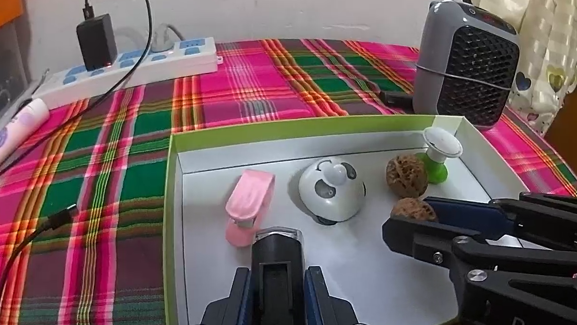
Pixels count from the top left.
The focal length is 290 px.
is the grey heater left or right of the pink clip in this picture?
Options: left | right
Answer: right
Starting at the grey heater in the picture, would you move down or up to reach the pink clip?
Options: up | down
Answer: down
Does the pink clip exceed the width that fits between gripper fingers opened to 5 cm?
Options: No | Yes
Answer: No
